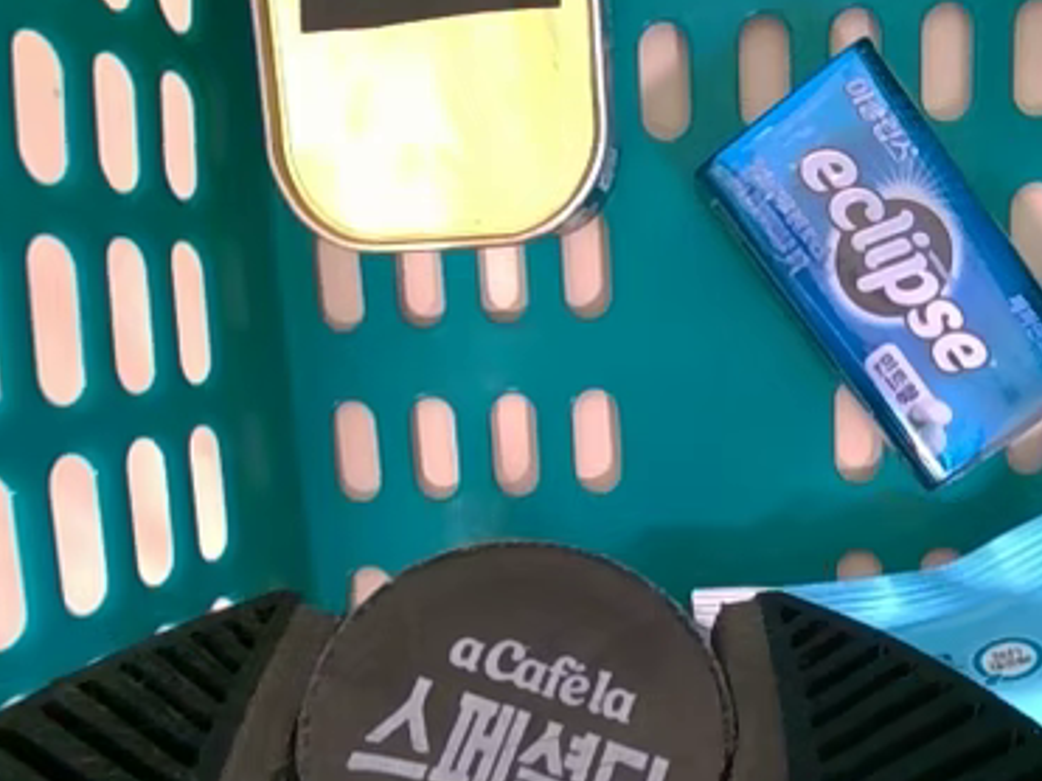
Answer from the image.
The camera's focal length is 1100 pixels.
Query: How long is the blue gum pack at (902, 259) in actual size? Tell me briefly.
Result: It measures roughly 7.6 centimetres.
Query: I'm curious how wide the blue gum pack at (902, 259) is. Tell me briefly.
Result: Around 3.8 centimetres, I'd say.
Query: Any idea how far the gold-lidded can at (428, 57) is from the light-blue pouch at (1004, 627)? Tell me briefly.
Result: 14.6 centimetres or so.
